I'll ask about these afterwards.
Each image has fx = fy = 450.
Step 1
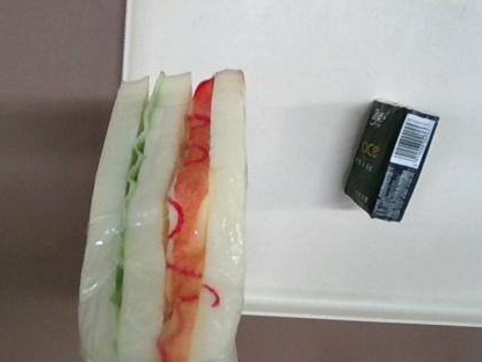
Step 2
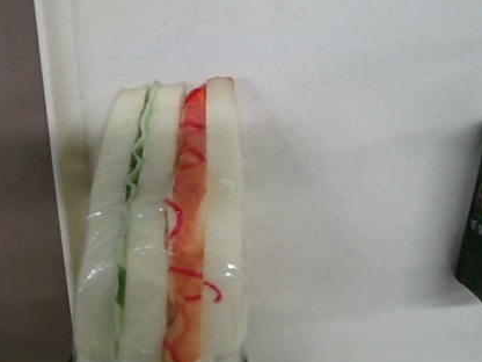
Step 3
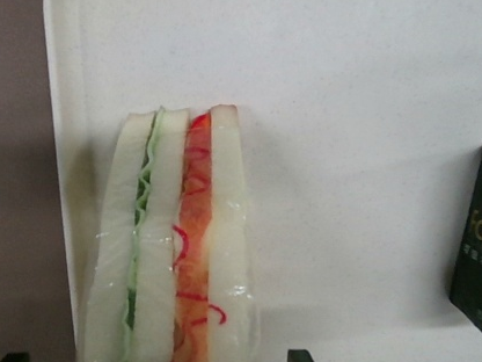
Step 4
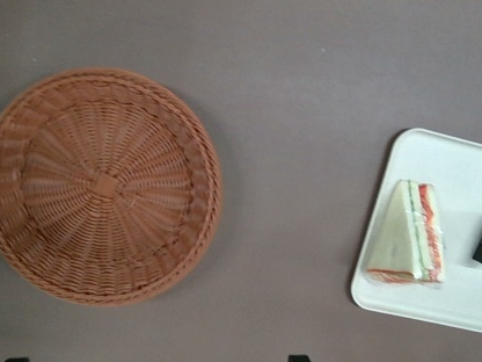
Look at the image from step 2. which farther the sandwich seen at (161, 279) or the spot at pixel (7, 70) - the spot at pixel (7, 70)
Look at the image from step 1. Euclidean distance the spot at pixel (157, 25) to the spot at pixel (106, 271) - 0.212 m
